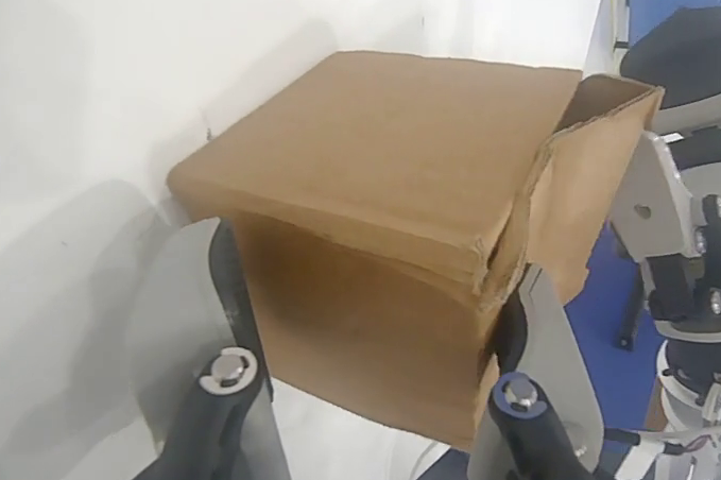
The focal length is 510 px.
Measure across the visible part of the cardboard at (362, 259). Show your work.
Actual span ≈ 10.4 cm
Opposite edges: (308, 390), (447, 59)
Apparent span = √((447 − 308)² + (390 − 59)²) = 359 px
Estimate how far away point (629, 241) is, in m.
0.171
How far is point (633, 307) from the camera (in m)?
0.640
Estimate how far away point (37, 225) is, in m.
0.097
